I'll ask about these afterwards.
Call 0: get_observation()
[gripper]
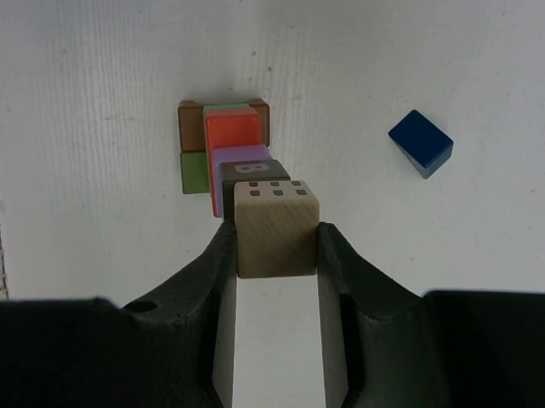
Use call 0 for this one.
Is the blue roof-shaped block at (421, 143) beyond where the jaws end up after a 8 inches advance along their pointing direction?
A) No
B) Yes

A

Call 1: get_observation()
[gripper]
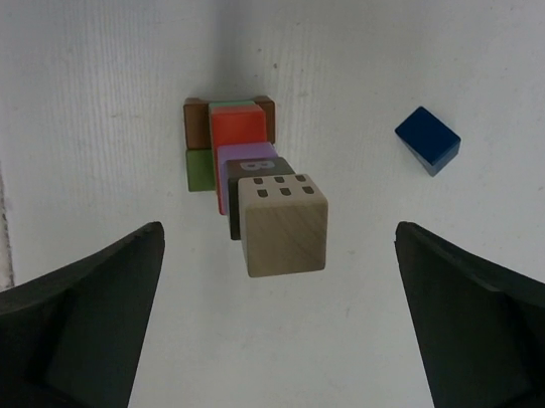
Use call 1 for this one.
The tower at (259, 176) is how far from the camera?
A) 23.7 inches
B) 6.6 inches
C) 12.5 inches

B

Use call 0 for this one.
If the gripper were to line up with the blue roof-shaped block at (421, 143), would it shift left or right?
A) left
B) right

B

